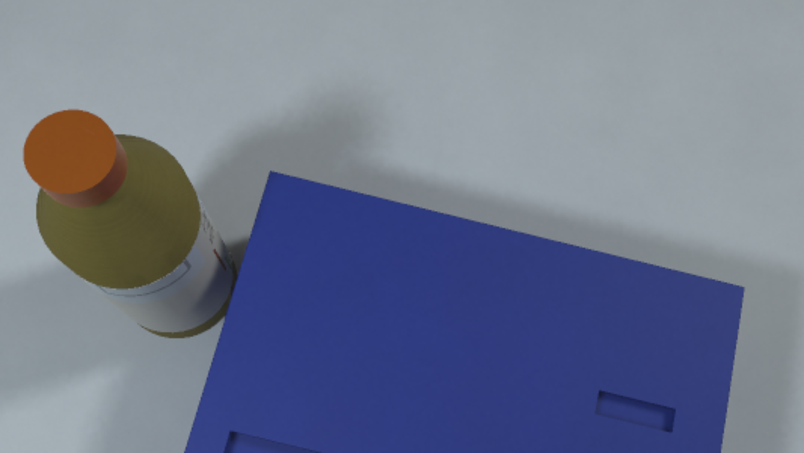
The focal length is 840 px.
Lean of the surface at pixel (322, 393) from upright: 90 deg
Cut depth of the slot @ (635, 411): 0.2 in
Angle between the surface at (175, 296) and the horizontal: 90 deg
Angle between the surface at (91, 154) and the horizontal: 0 deg
